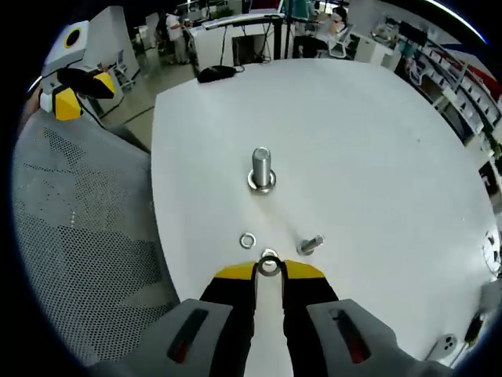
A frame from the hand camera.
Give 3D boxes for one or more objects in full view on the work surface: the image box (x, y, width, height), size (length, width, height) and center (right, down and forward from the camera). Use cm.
1. large silver bolt: [297, 235, 28, 21], [1.8, 1.3, 5.8], [5.9, 5.8, 15.5] cm
2. large silver bolt: [248, 147, 28, 46], [3.5, 2.5, 6.8], [1.2, -1.7, 19.2] cm

